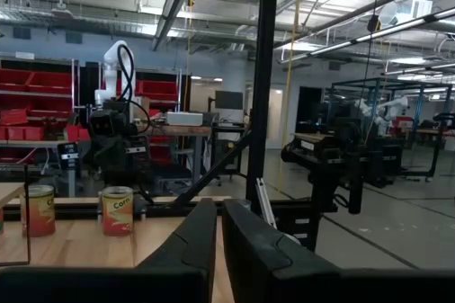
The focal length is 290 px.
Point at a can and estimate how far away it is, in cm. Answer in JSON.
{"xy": [116, 194], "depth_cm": 62.9}
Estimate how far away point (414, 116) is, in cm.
472.5
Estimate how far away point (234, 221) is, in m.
0.09
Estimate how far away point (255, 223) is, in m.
0.08
